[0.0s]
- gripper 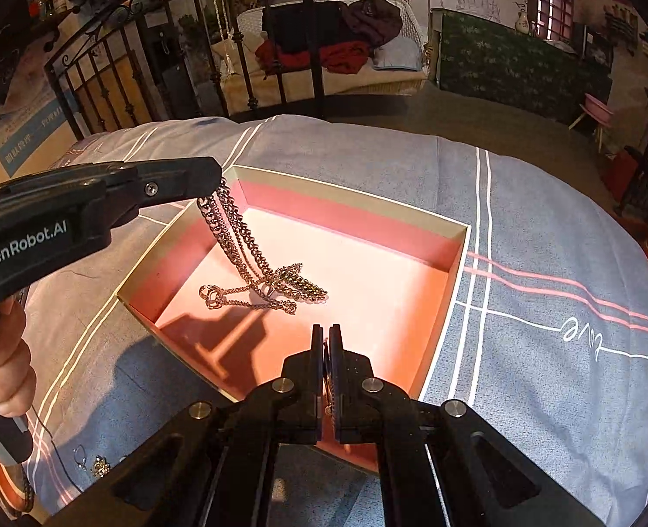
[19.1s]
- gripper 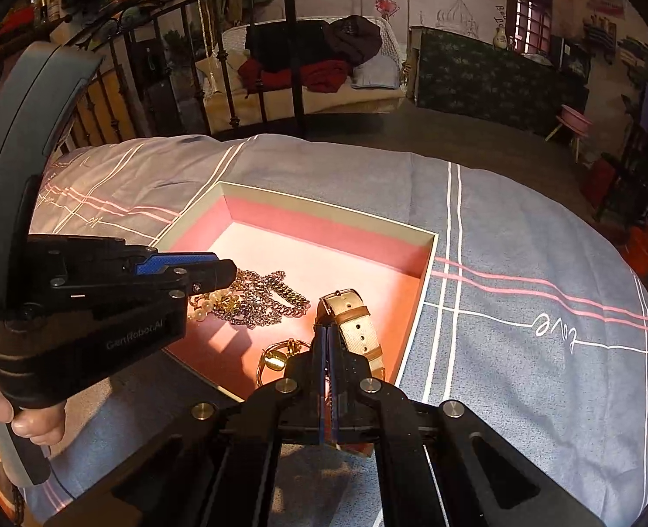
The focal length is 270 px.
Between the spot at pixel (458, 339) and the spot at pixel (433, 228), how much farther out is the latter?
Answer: About 0.074 metres.
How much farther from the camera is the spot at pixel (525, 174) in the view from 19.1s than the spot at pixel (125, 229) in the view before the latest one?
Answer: 1.005 metres.
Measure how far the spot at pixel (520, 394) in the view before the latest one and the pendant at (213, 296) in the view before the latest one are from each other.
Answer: About 0.238 metres.
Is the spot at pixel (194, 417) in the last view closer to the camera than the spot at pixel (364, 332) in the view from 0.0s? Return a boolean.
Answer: True
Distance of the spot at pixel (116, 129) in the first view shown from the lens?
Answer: About 0.841 metres.
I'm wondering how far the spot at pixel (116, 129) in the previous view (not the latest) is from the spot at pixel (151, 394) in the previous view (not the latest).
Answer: About 1.292 metres.
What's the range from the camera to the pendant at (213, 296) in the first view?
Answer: About 0.199 metres.
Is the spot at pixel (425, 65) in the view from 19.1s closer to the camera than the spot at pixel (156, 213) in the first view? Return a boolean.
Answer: False
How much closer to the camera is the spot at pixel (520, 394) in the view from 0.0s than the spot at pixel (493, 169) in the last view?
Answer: 1.172 metres.
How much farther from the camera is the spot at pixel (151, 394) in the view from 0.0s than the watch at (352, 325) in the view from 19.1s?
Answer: 0.024 metres.
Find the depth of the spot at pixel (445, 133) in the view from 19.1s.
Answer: About 1.596 metres.
